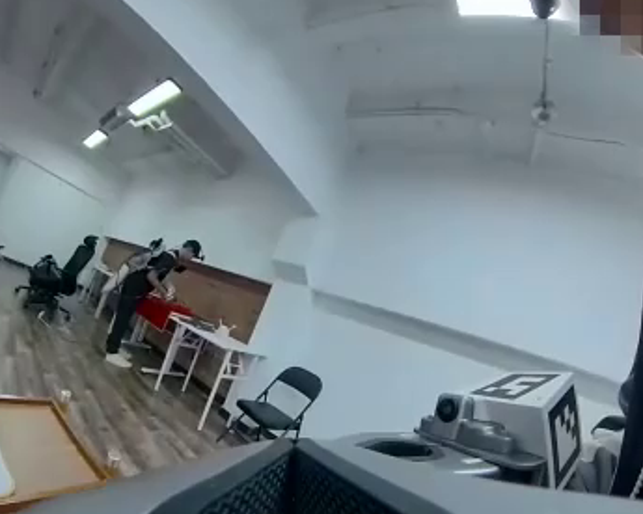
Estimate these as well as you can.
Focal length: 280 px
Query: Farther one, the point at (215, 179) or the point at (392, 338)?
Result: point at (215, 179)
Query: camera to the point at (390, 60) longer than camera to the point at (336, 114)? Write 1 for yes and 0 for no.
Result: 0
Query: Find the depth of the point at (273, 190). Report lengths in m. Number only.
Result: 3.50
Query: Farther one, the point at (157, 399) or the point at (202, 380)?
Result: point at (202, 380)
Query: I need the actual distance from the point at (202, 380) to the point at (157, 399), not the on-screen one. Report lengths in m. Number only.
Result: 0.80
